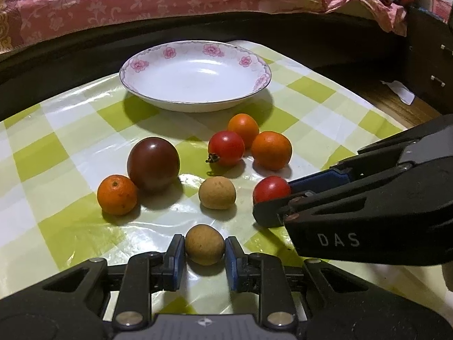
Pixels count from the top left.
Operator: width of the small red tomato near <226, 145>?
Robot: Approximately 30 millimeters.
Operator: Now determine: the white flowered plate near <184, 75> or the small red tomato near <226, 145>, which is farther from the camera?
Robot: The white flowered plate.
